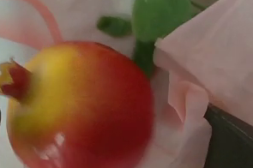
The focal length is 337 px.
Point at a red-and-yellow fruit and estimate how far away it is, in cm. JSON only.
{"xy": [82, 114], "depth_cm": 12.9}
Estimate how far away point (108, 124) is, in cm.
13.1
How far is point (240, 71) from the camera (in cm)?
13.6
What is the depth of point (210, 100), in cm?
13.7
